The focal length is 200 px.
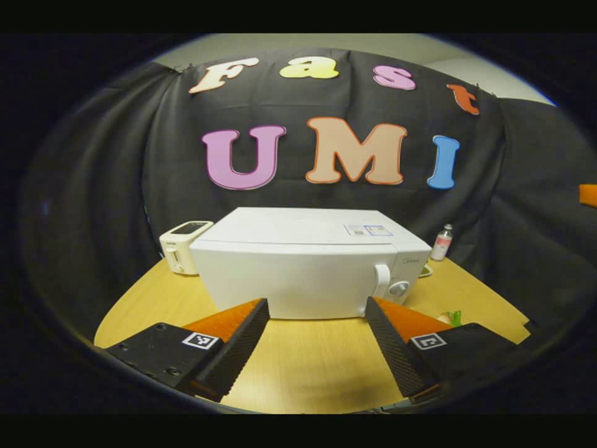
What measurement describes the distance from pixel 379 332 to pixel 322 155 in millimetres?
653

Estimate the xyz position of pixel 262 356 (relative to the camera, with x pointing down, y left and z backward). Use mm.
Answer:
(280, 75, -292)

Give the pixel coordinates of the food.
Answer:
(453, 317)

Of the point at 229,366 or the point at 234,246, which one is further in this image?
the point at 234,246

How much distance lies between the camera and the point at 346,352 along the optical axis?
0.300 metres

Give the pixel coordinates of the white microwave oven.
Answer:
(305, 264)

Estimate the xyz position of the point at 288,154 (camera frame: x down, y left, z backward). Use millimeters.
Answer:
(-279, 40, -660)

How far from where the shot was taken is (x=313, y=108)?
625 mm

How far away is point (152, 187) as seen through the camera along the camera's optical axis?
2.207 feet

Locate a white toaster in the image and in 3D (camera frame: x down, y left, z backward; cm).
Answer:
[183, 247], at (7.9, 35.5, -53.7)

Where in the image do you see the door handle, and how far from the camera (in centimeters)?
(382,282), 29.2 centimeters

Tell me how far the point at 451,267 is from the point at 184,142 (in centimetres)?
118.7

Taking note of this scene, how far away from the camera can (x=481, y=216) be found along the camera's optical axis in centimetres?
58.6

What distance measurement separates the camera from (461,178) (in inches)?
22.52

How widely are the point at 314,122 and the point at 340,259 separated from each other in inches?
22.45

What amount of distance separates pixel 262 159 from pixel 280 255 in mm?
491

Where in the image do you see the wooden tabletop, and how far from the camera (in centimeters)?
(311, 361), 28.3 centimeters

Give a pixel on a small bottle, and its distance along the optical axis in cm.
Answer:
[443,242], 60.4 cm

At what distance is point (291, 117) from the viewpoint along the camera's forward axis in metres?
0.629

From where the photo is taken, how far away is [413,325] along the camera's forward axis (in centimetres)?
9.1

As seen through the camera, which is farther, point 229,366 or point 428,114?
point 428,114

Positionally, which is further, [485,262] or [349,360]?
[485,262]

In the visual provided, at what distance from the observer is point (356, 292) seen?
0.337 meters
